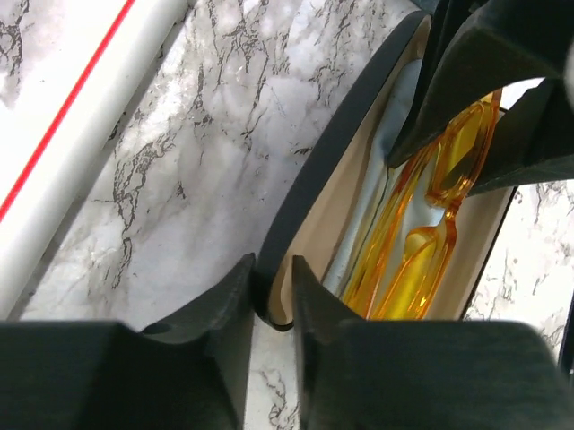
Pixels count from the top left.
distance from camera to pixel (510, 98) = 0.242 m
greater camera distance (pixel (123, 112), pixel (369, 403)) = Pixel (123, 112)
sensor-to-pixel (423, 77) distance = 0.151 m
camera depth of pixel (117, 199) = 0.144 m
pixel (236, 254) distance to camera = 0.163 m
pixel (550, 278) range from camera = 0.254 m
